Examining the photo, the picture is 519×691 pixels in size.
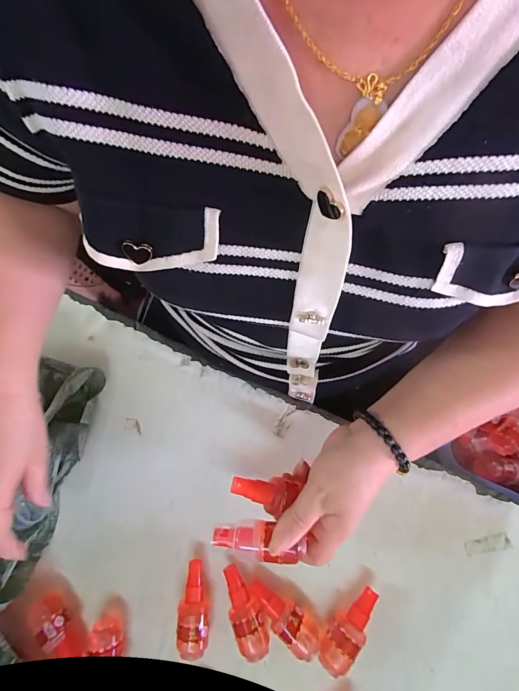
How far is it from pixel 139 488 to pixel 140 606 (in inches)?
4.39

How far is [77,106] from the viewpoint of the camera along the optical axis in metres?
0.17

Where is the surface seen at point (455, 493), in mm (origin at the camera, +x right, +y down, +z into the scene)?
(210, 158, 365)

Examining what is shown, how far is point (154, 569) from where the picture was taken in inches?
14.00

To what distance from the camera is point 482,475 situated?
437 mm

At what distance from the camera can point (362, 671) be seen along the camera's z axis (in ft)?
1.04

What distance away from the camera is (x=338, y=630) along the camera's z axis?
0.31 meters

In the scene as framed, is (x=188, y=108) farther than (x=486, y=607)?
No

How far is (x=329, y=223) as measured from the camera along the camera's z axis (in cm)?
18.2

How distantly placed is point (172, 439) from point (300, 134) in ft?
1.10

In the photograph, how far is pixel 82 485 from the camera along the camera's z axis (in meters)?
0.38

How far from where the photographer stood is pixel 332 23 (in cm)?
12.7

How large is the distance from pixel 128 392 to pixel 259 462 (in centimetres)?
17.8

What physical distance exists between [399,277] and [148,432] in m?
0.32

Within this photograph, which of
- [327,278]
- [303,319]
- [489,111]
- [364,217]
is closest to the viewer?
[489,111]

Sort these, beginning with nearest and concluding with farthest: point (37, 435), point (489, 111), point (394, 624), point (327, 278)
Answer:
point (489, 111)
point (327, 278)
point (37, 435)
point (394, 624)

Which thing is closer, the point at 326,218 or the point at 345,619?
the point at 326,218

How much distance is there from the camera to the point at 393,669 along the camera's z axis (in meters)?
0.32

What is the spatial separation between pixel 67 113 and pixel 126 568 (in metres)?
0.40

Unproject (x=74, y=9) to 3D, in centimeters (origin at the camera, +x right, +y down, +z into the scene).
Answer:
(-7.7, -13.9, 14.1)

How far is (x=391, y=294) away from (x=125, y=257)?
16.5 centimetres

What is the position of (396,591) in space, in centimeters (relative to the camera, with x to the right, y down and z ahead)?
(13.6, 24.4, 33.8)

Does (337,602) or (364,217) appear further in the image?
(337,602)
